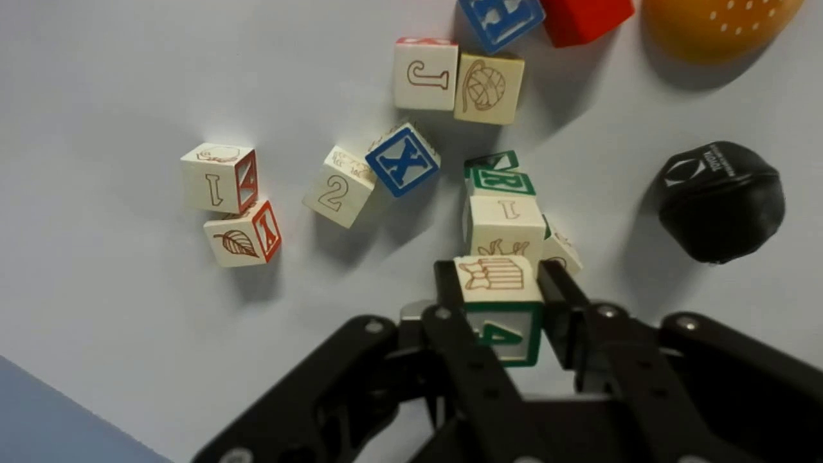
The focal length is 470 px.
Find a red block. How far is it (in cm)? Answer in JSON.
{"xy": [581, 20], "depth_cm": 20.6}
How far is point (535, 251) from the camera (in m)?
0.198
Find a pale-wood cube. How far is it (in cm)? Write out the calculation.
Location: (490, 78)
Opposite edges: (485, 122), (493, 57)
Size in the image = √((493 − 485)² + (122 − 57)²) = 65 px
True size ≈ 3.0 cm
Distance from the camera = focal length × true size ÷ size in the image = 470 × 3.0 ÷ 65 = 21.7 cm
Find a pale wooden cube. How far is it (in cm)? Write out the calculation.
Location: (335, 198)
Opposite edges: (324, 216), (358, 159)
Size in the image = √((358 − 324)² + (216 − 159)²) = 66 px
True size ≈ 3.7 cm
Distance from the camera = focal length × true size ÷ size in the image = 470 × 3.7 ÷ 66 = 26.3 cm
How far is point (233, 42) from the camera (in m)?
0.252
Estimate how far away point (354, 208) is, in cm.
26.0
